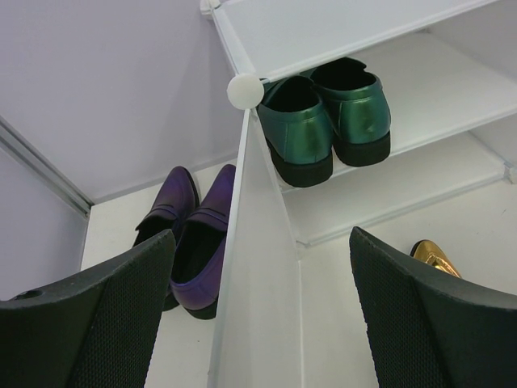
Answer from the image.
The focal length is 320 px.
Input: Turning the picture a quarter turn clockwise, is the purple shoe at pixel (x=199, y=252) then above or below the gold loafer at pixel (x=426, y=250)?
Output: above
Input: If the gold loafer at pixel (x=426, y=250) were knocked directly away from the purple shoe, would it slide toward the right or left edge of the picture?
Output: right
Input: If the photo is cropped starting at the upper edge, would the glossy green loafer at pixel (x=350, y=92) be removed before the purple shoe?
Output: yes
